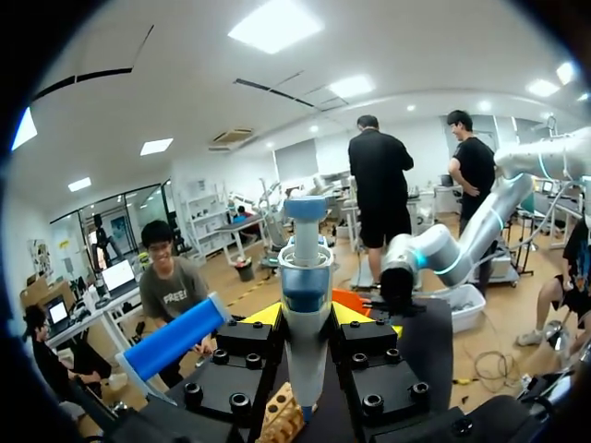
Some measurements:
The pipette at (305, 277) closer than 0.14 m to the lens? Yes.
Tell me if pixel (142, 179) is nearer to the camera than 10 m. Yes.
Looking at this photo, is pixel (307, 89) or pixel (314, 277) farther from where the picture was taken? Pixel (307, 89).
